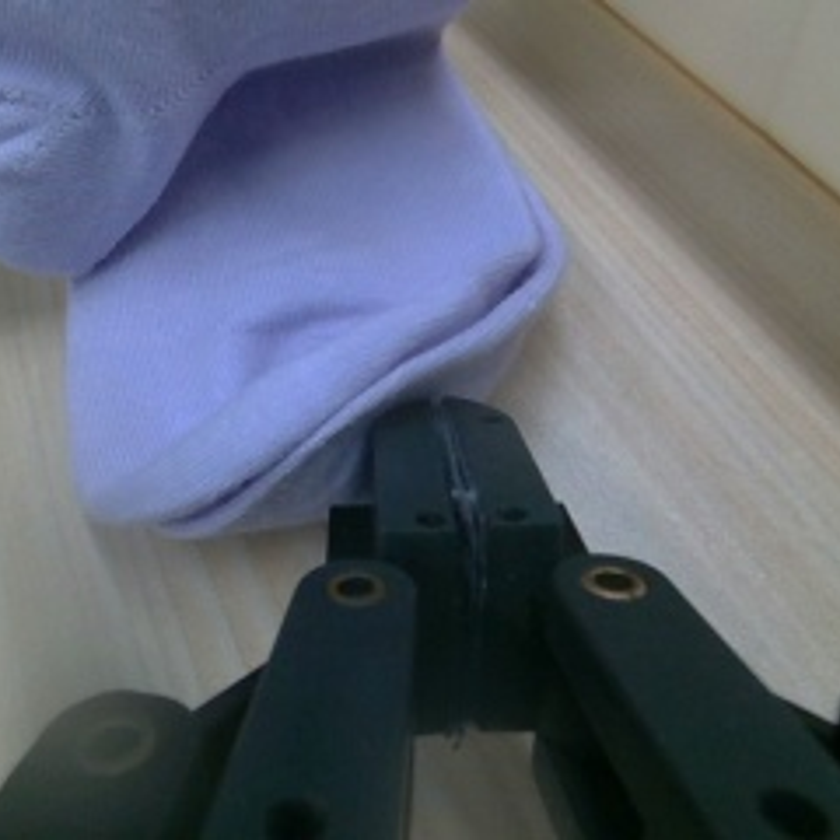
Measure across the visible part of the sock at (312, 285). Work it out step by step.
True span ≈ 6.9 cm
Edge pixels: (68, 351), (551, 221)
Apparent span = sqrt((551 - 68)^2 + (351 - 221)^2) = 500 px
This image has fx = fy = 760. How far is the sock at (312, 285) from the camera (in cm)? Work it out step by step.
Distance from the camera = focal length * true span / apparent span = 760 * 6.9 / 500 = 10.5 cm
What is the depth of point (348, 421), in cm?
8.4
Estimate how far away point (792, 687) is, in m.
0.097
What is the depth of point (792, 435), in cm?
11.2
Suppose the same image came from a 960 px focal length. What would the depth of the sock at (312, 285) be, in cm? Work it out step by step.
Distance from the camera = focal length * true span / apparent span = 960 * 6.9 / 500 = 13.2 cm
